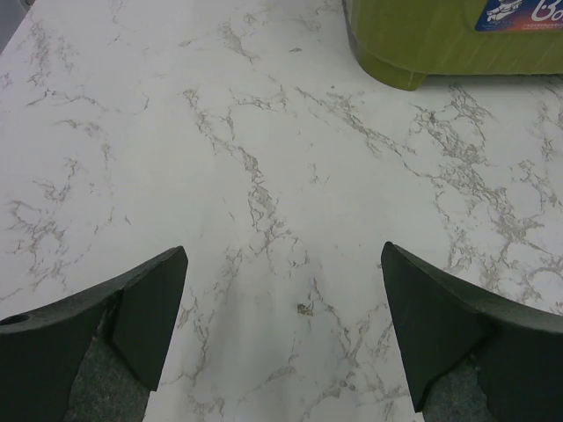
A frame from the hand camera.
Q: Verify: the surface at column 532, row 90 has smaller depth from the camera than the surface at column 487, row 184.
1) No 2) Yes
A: 1) No
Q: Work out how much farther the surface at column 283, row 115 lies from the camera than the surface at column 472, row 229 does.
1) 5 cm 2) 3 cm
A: 1) 5 cm
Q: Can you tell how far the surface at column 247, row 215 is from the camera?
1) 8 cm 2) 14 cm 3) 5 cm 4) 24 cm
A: 4) 24 cm
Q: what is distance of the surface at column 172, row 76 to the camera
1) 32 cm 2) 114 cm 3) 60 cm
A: 1) 32 cm
